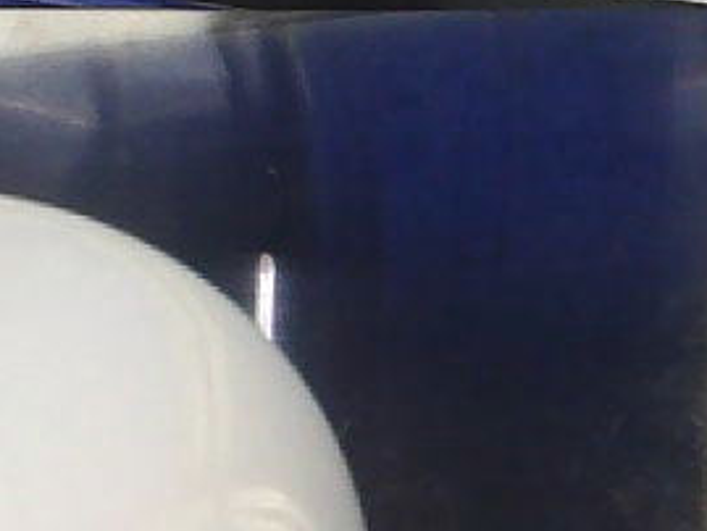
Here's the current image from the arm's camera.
Range to the surface at (466, 390) in cm?
Answer: 39.7cm.
Camera-to-surface at (151, 506) range in cm?
Answer: 8.6cm.
Of the surface at (492, 495) and the surface at (19, 521), which sits deeper in the scene?
Answer: The surface at (492, 495).
